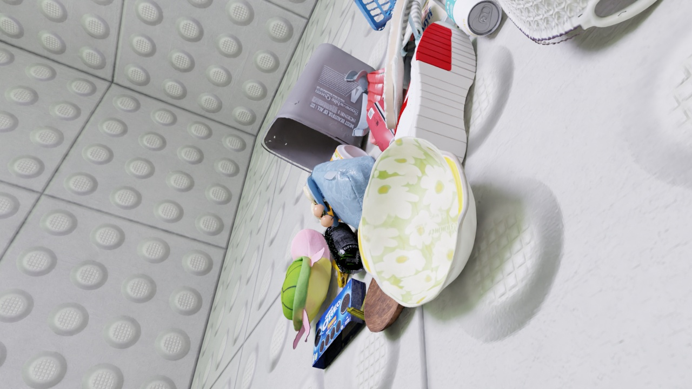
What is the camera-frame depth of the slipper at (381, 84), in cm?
92.0
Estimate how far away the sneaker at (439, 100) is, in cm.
68.5
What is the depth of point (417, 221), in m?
0.534
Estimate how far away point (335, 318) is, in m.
0.784
